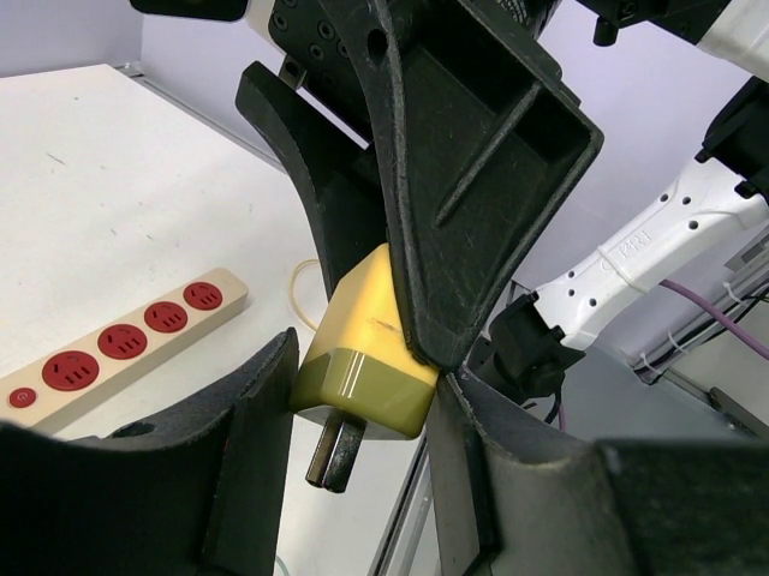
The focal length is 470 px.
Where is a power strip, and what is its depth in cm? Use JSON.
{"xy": [67, 383], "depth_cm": 34.8}
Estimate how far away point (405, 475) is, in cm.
45.3
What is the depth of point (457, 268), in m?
0.115
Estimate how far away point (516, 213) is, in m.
0.127
